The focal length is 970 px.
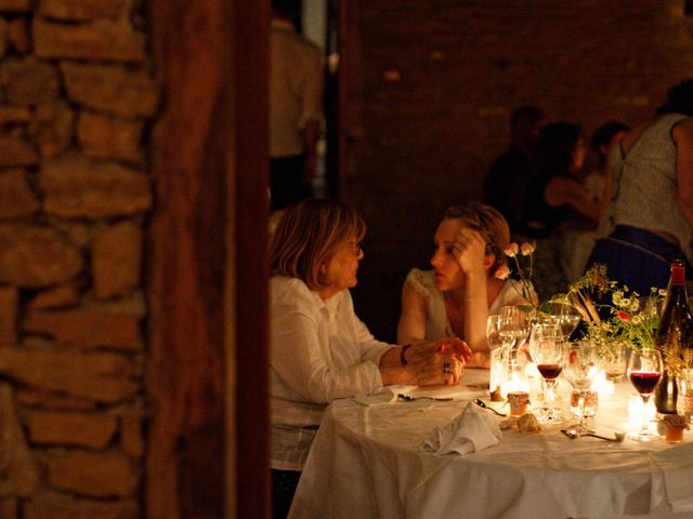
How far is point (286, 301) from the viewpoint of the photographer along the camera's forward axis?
2850 millimetres

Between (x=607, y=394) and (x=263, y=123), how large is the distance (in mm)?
1411

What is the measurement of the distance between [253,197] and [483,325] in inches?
65.5

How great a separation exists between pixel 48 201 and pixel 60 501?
20.9 inches

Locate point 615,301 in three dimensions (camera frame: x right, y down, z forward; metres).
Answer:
(0.73, 0.11, 2.62)

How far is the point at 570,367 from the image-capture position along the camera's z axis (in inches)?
95.3

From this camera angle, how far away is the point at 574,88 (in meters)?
6.68

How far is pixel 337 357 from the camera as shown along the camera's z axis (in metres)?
2.98

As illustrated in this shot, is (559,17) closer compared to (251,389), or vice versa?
(251,389)

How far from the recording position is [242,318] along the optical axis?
177 centimetres

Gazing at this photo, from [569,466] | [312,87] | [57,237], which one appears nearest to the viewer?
[57,237]

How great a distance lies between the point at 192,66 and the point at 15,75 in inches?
12.2

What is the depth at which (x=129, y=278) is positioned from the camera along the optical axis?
168 centimetres

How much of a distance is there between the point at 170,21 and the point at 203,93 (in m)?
0.13

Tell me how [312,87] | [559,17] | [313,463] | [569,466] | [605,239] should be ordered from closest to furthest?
[569,466]
[313,463]
[605,239]
[312,87]
[559,17]

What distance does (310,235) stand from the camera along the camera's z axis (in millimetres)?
2949

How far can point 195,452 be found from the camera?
1680mm

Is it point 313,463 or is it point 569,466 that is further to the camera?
point 313,463

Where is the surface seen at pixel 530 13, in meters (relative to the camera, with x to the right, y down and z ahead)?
(1.25, -1.68, 6.63)

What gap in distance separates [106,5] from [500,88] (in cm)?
528

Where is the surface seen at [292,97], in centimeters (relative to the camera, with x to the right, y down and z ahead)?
(-30, -92, 553)

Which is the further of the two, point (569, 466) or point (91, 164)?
point (569, 466)

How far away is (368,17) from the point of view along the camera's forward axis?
6.53 meters
